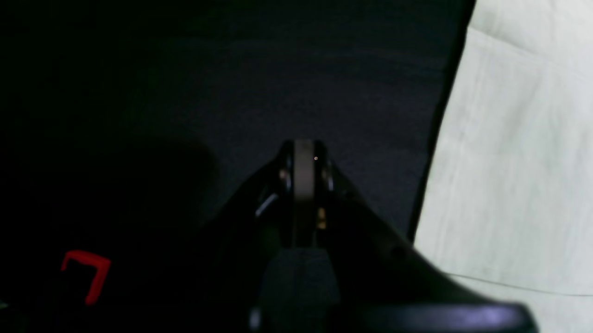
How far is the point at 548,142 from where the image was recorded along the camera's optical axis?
0.580 ft

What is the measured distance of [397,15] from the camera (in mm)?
186

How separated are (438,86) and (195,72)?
7.11 inches

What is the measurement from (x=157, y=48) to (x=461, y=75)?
23.0 cm

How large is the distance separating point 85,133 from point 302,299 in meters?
0.200

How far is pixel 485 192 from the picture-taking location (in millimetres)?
172

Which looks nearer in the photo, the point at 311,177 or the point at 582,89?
the point at 311,177

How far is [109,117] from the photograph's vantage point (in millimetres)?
188

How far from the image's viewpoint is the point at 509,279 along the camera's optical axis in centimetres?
16.6

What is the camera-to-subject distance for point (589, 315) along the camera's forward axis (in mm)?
162

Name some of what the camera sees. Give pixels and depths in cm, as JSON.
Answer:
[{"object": "shirt", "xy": [509, 139], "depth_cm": 17.7}]

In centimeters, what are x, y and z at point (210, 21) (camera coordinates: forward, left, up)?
(19.6, 7.1, 11.6)

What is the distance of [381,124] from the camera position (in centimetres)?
18.0

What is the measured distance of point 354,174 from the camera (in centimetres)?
17.6

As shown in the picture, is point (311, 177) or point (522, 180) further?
point (522, 180)

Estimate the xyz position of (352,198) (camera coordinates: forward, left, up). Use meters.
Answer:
(0.083, -0.017, -0.010)

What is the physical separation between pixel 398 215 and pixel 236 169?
11.7 centimetres
